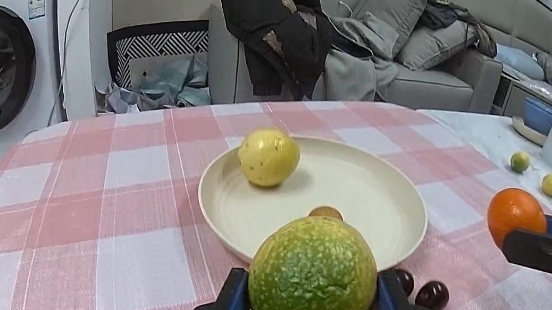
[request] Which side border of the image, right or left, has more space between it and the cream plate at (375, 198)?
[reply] left
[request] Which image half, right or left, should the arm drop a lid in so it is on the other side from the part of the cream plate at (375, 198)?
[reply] left
